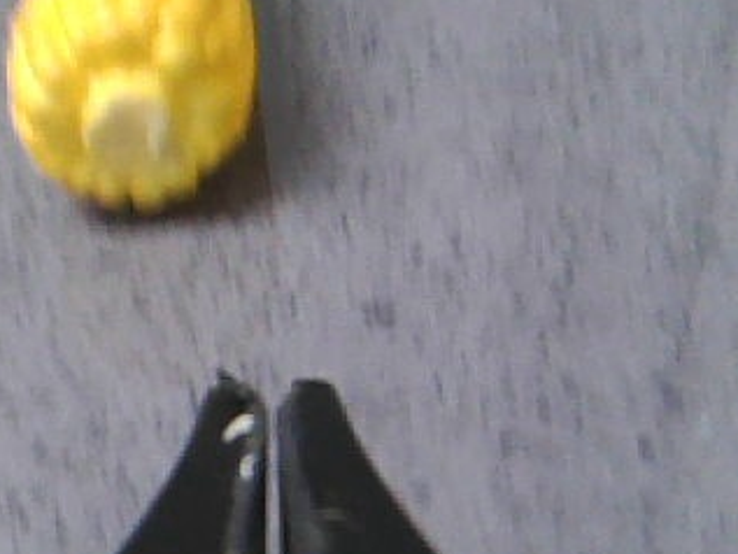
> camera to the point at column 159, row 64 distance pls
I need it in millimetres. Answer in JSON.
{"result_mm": 205}
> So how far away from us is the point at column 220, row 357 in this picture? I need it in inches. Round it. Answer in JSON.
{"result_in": 8}
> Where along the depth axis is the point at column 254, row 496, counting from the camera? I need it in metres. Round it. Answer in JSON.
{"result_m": 0.09}
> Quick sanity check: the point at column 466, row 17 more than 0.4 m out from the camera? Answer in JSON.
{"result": false}
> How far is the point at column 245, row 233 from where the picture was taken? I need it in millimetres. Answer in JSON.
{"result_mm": 226}
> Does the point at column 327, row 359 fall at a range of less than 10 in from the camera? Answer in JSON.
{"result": true}
